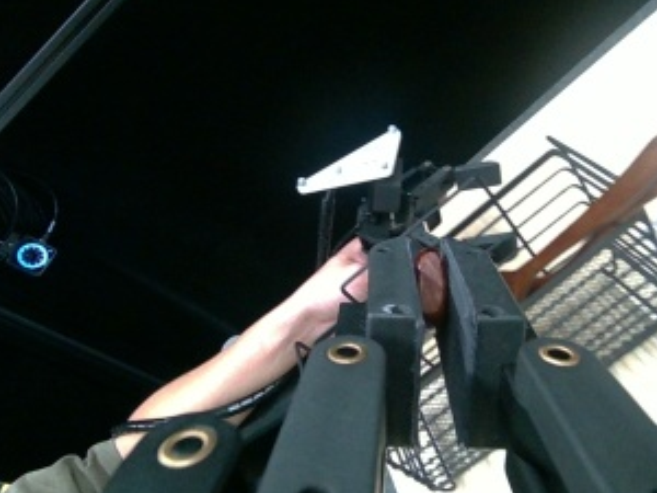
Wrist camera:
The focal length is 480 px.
Please verify whether the lens is less than 90 cm from the surface at <257, 329>.
Answer: Yes.
How long would a straight line from the surface at <640, 29> to the surface at <158, 218> be (centimetres)? Leave out the unit.
Answer: 102.9
Which is nearest the camera out of the surface at <158, 218> and the surface at <627, 255>?
Answer: surface at <627, 255>
